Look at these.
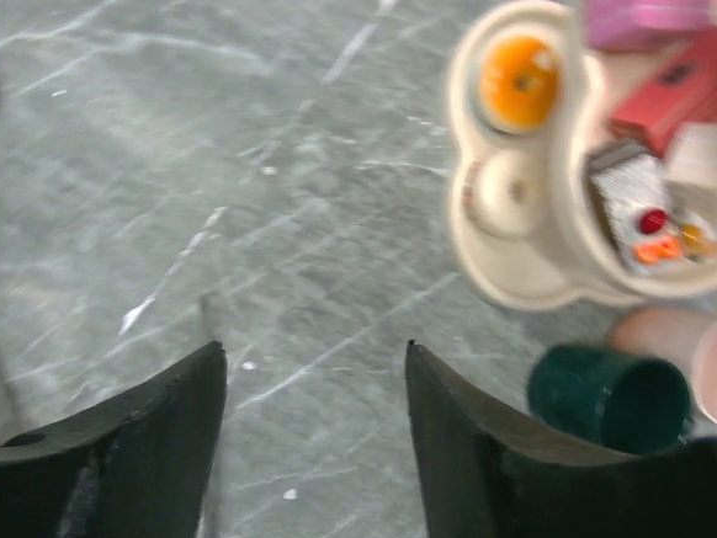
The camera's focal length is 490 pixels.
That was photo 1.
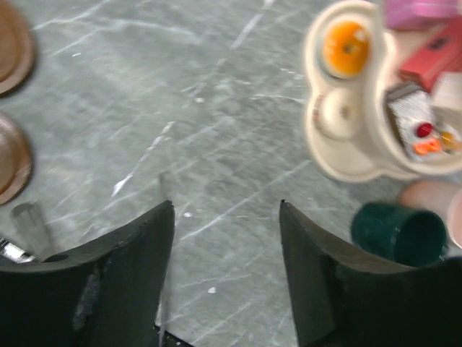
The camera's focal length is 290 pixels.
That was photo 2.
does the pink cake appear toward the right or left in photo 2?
Right

